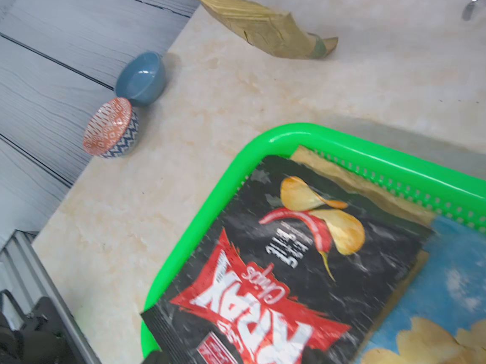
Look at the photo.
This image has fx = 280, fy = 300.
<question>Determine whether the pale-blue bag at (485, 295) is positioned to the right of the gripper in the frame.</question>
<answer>yes</answer>
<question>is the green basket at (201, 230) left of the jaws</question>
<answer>yes</answer>
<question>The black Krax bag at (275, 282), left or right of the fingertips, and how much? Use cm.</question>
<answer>Seen from the wrist camera, the black Krax bag at (275, 282) is offset from the fingertips by 3.0 centimetres right.</answer>
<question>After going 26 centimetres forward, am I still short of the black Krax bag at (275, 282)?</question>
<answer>no</answer>
